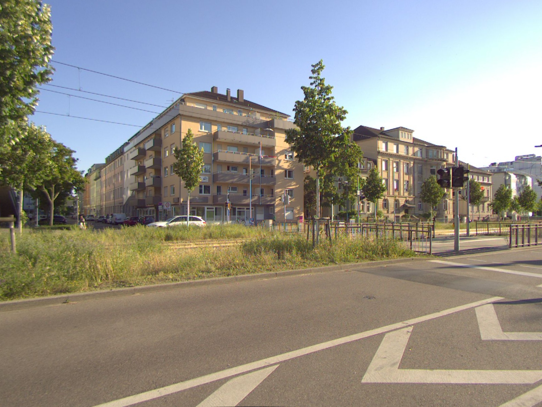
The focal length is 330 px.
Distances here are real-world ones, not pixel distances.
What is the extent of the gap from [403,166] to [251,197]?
40.0m

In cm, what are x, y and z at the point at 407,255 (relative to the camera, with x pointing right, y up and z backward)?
(398, -148, -1001)

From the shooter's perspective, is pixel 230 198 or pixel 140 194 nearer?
pixel 230 198

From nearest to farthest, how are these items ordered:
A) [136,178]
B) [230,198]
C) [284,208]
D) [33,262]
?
[33,262] → [230,198] → [284,208] → [136,178]

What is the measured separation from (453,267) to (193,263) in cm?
661

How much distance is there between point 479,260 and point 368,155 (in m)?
59.8

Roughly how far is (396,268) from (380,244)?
2.86m

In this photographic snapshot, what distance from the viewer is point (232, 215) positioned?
155 feet

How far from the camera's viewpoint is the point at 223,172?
147 feet

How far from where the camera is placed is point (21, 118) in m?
6.19

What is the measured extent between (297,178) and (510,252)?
40.9 m

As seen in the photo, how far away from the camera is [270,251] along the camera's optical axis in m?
10.4

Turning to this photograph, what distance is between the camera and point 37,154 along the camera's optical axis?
16996 mm

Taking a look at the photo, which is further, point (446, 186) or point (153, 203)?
point (153, 203)

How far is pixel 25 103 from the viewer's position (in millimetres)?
6571

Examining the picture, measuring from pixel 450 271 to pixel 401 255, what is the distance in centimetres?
184

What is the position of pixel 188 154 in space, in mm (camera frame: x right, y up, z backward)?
(-5407, 3079, -21670)

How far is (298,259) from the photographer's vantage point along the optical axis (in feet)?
29.8

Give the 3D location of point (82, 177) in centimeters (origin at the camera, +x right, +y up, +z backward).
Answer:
(-2143, 278, -3676)

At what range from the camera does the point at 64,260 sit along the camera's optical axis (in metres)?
6.49

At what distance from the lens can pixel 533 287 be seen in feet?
22.3

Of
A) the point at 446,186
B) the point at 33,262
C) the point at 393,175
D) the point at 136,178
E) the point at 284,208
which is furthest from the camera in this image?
the point at 393,175

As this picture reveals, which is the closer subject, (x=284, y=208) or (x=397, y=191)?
(x=284, y=208)
